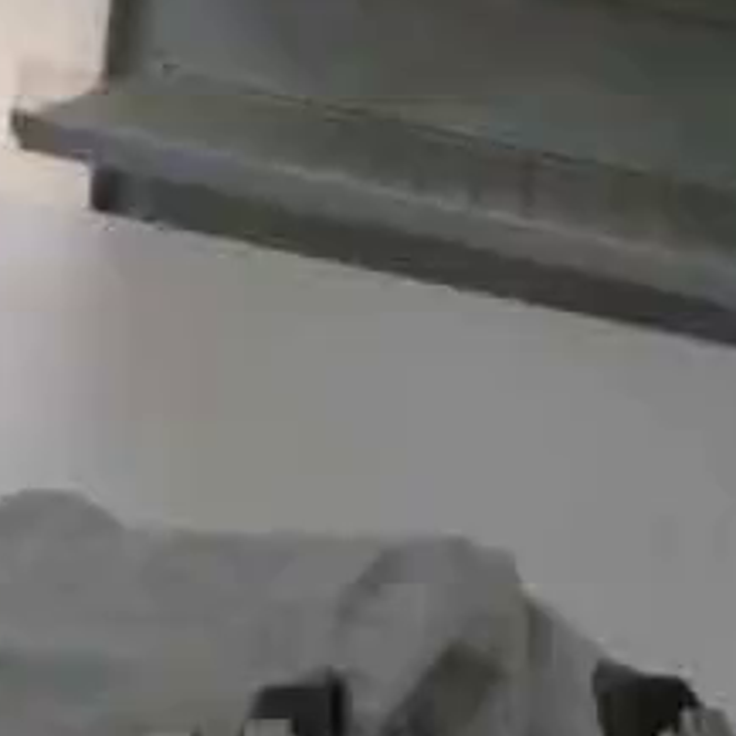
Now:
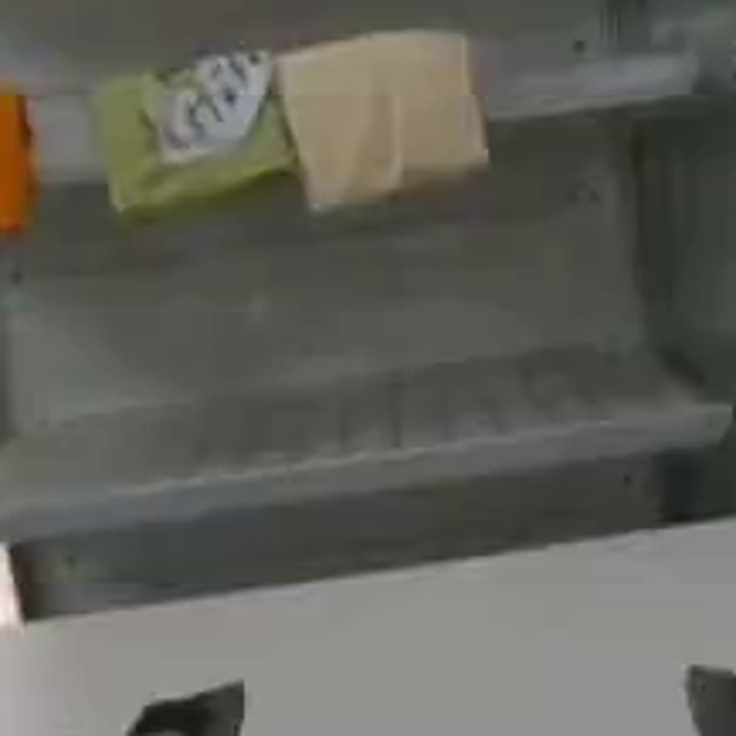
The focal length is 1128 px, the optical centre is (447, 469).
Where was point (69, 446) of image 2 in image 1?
[192, 101]
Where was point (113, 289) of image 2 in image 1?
out of view
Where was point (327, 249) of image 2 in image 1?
[519, 0]
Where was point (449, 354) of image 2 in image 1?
[593, 151]
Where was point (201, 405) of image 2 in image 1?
[331, 110]
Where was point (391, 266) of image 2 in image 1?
[572, 38]
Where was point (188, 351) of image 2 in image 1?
[337, 50]
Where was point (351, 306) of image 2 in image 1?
[515, 65]
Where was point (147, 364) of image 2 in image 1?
[292, 48]
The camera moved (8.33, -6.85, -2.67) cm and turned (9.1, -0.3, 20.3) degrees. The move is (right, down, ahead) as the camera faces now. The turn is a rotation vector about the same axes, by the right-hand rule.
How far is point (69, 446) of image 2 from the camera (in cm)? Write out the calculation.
Match in image 1: (192, 101)
Lens distortion: small
Corrected for the turn = (192, 101) rotated by (-9.1, 0.3, -20.3) degrees = (129, 393)
Disparity in x = 129 − 69 = 60 px
Pixels from centre = 129 − 447 = -318 px
Depth = (focal length × move right − pixels from centre × move ahead) / disparity = (1128 × 8.33 − (-318) × (-2.67)) / 60 = (9396.24 − 849.06) / 60 = 8547.18 / 60 = 142.5 cm
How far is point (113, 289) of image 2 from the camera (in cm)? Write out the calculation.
Match in image 1: out of view, so can't triangulate
Depth by eye ≈ 151.9 cm
